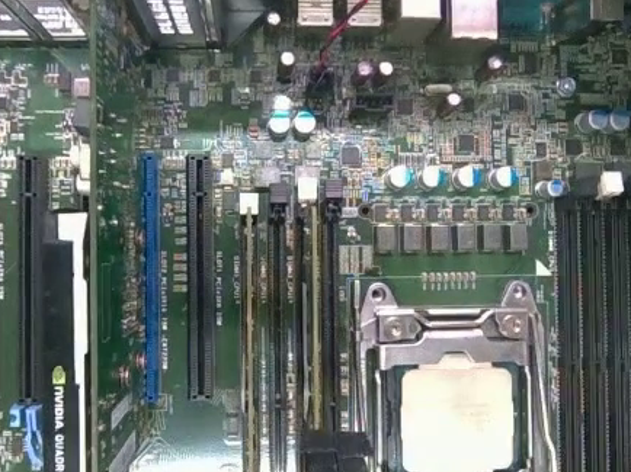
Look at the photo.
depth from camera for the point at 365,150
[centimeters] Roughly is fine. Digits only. 22
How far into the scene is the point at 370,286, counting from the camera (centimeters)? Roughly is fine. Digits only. 22
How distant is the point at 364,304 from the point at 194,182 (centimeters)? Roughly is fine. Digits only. 8
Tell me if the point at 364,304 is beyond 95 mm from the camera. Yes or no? yes
